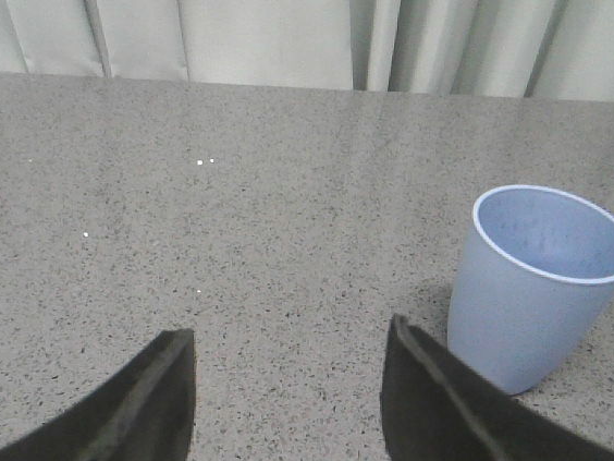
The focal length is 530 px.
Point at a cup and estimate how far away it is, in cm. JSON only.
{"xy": [548, 256], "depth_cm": 30.8}
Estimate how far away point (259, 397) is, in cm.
30.3
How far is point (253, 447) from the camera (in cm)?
27.9
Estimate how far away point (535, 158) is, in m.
0.54
